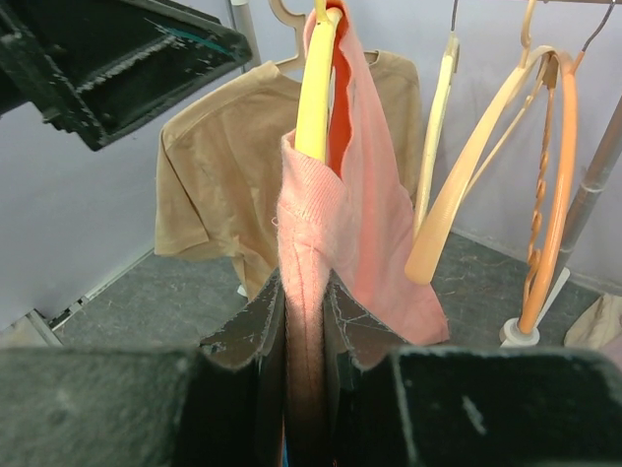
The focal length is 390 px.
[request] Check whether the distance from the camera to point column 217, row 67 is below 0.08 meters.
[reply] no
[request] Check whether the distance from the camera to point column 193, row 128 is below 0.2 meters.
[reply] no
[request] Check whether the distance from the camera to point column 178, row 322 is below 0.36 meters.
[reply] no
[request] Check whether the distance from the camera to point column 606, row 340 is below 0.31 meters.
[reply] no
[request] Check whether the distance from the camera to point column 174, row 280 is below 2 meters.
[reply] yes
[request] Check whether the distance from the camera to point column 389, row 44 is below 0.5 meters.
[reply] no
